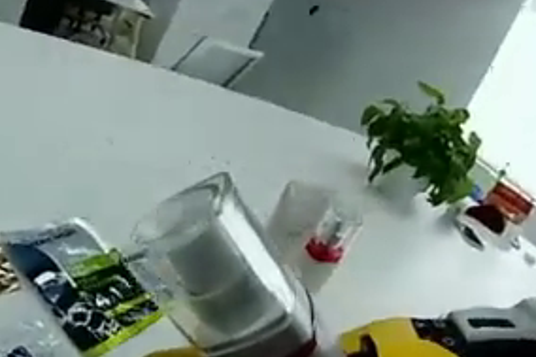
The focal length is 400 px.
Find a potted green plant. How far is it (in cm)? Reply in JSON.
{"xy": [427, 142], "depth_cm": 103.9}
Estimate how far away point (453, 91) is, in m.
2.587
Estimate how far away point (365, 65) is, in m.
3.108
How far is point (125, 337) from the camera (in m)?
0.311
